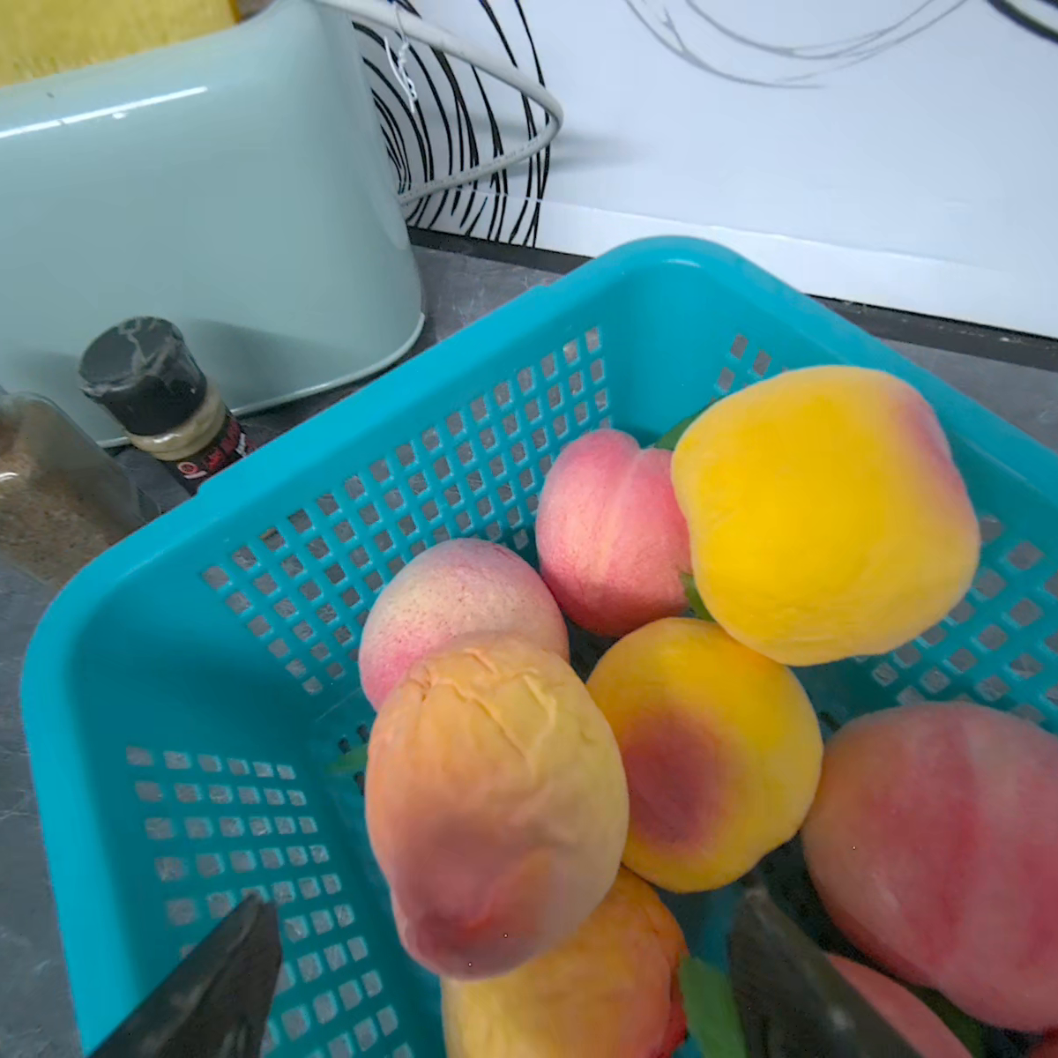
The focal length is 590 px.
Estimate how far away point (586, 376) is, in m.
0.24
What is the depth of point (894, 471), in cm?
13.6
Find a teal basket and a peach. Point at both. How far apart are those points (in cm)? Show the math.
Teal basket: pixel (195, 707), depth ≈ 20.0 cm
Peach: pixel (976, 853), depth ≈ 14.6 cm
Difference in the image plane ≈ 22.2 cm
Depth difference = 20.0 - 14.6 = 5.4 cm
Straight-line distance = √(difference in the image plane² + depth difference²) = √(22.2² + 5.4²) = 22.8 cm
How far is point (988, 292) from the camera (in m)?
0.34
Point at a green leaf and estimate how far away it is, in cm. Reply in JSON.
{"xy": [706, 989], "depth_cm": 15.3}
